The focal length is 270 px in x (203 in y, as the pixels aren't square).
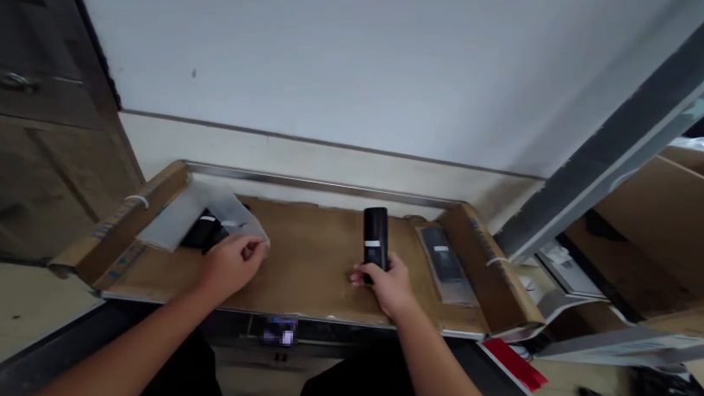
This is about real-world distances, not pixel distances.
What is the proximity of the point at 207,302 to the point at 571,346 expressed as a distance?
1.418m

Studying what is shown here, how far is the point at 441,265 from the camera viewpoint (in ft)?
1.769

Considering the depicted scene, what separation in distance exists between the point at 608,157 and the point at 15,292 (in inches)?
60.33

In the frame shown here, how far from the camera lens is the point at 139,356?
234mm

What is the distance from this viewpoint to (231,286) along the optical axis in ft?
1.115

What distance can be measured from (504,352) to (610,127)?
81.9 centimetres

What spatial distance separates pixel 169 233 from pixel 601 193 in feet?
2.236

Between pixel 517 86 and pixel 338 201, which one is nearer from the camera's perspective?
pixel 517 86

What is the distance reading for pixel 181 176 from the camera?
0.509 m

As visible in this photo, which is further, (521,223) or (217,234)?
(521,223)

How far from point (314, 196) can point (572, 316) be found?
56.30 inches

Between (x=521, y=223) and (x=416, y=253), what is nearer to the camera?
(x=521, y=223)

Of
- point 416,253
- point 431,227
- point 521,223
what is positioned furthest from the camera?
point 431,227

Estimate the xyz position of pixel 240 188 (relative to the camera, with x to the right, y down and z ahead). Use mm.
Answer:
(-248, -28, 582)

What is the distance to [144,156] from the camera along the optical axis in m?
0.519

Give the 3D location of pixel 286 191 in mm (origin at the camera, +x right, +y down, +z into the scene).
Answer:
(-148, -19, 599)

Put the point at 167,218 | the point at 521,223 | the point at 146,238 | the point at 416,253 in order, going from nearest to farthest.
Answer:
1. the point at 146,238
2. the point at 167,218
3. the point at 521,223
4. the point at 416,253

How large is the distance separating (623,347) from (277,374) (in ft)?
4.012

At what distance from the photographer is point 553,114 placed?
526mm

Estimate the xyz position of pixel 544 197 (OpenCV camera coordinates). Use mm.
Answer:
(309, 4, 490)

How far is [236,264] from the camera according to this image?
14.11 inches

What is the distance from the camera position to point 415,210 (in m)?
0.663

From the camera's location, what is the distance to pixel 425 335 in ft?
1.129
